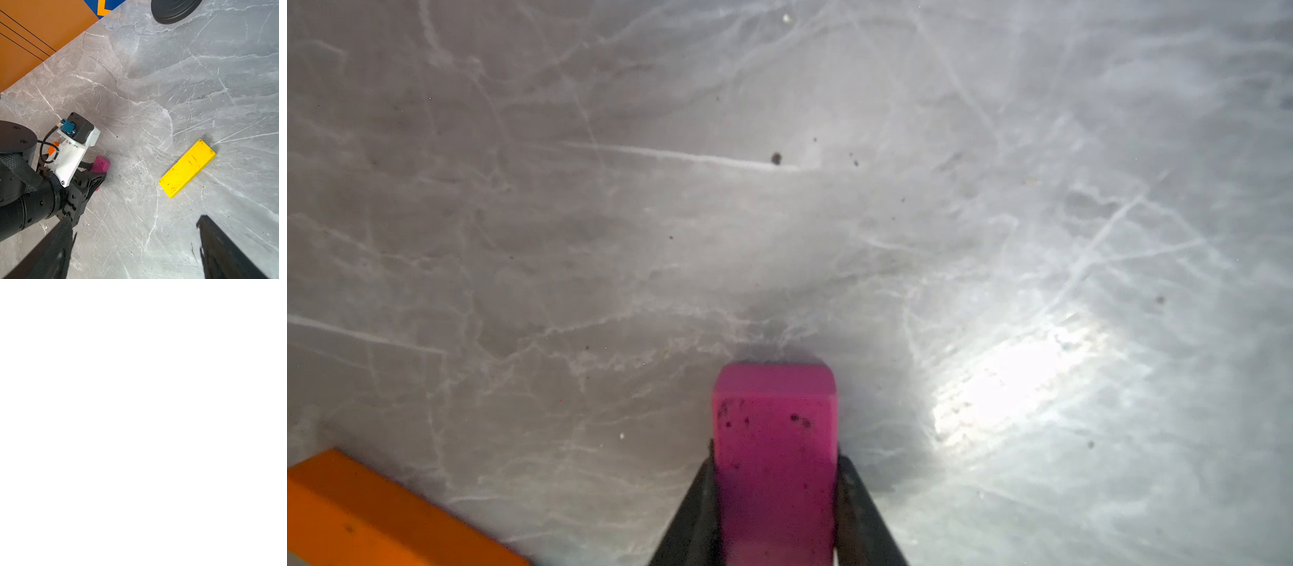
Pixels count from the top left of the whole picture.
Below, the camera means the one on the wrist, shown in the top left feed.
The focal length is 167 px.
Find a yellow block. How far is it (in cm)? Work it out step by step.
Location: (187, 168)
Endpoints: (164, 191), (208, 146)
Apparent size = √((208 - 164)² + (191 - 146)²) = 63 px
Real size ≈ 9.0 cm
Depth = focal length × real size / apparent size = 167 × 9.0 / 63 = 23.9 cm
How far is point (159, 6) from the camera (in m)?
0.354
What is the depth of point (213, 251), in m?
0.079
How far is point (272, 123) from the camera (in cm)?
21.9
